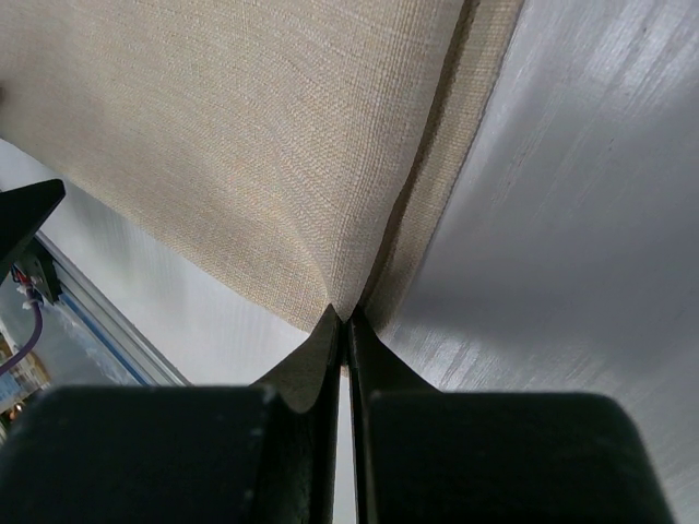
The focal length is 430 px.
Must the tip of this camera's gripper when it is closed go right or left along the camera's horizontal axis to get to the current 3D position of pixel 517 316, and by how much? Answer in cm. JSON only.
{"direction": "right", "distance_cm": 4.7}

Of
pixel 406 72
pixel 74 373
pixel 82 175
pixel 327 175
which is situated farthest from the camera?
pixel 74 373

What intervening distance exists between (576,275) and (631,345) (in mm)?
20

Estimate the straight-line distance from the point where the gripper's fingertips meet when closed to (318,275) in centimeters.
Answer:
1.6

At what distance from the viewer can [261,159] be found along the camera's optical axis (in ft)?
0.485

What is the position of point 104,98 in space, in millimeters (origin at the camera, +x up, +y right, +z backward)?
(76, -115, -198)

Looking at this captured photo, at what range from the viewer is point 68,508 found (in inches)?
1.12

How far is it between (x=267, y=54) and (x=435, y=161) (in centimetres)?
6.3

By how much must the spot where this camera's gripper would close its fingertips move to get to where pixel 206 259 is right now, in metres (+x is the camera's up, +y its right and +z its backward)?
(0.019, -0.062, -0.042)

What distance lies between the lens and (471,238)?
4.41 inches

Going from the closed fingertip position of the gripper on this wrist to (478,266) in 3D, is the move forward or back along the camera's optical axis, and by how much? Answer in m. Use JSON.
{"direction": "back", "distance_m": 0.035}

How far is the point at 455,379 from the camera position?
0.138 metres

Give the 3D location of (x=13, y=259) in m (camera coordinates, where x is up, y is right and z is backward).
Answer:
(0.001, -0.200, -0.251)

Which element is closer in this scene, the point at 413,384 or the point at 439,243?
the point at 413,384

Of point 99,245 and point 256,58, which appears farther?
point 99,245

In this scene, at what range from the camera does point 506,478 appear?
29mm

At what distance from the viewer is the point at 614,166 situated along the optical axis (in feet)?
0.279

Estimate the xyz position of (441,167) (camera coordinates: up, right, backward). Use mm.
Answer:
(24, 23, -108)

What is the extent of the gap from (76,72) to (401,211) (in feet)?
0.603

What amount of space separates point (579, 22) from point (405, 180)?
52 mm

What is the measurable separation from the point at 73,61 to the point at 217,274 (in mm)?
124

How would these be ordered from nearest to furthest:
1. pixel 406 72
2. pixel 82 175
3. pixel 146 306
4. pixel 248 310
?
pixel 406 72 < pixel 248 310 < pixel 82 175 < pixel 146 306

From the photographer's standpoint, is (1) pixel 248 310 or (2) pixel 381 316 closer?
(2) pixel 381 316

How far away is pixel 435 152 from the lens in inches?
4.24

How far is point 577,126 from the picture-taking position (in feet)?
0.283

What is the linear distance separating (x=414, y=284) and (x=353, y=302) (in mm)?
22

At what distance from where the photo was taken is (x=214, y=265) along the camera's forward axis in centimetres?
18.9
